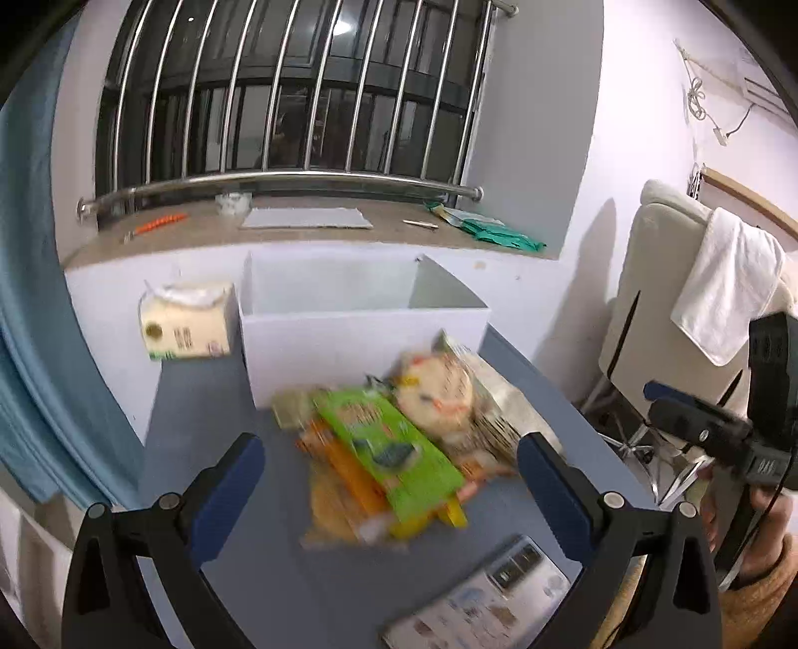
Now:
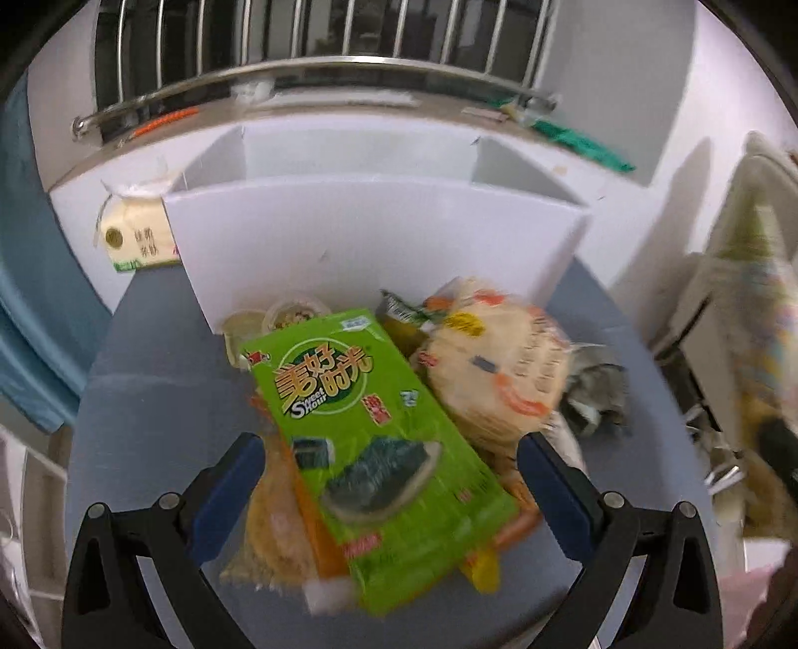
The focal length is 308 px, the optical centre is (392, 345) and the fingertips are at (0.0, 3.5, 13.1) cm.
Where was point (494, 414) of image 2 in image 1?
[438, 423]
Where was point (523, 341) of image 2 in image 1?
[443, 376]
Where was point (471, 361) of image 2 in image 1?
[419, 398]
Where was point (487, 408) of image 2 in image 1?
[433, 418]
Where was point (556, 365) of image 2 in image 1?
[464, 382]
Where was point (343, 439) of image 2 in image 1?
[375, 442]
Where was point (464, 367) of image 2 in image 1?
[416, 403]
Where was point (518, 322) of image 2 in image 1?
[438, 368]
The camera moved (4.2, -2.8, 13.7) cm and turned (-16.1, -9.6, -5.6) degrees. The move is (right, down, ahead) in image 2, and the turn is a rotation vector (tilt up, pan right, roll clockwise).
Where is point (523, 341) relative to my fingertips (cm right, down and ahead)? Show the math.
Same point in image 1: (443, 376)
Lens distortion: too large to triangulate
Depth ≈ 13.6 cm
Right of the camera ≈ 6.2 cm
Down from the camera ≈ -0.2 cm
Offset = (right, down, depth) − fingertips = (6.2, -0.2, 13.6) − (0.0, 3.5, 13.1) = (6.2, -3.7, 0.5) cm
Would closing now pinch that exact spot? no
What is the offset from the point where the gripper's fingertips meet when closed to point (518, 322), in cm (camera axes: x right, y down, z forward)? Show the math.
Same point in image 1: (438, 368)
Lens distortion: too large to triangulate
Depth ≈ 14.0 cm
Right of the camera ≈ 6.1 cm
Down from the camera ≈ -1.1 cm
Offset = (right, down, depth) − fingertips = (6.1, -1.1, 14.0) − (0.0, 3.5, 13.1) = (6.1, -4.6, 0.9) cm
Would closing now pinch that exact spot? no
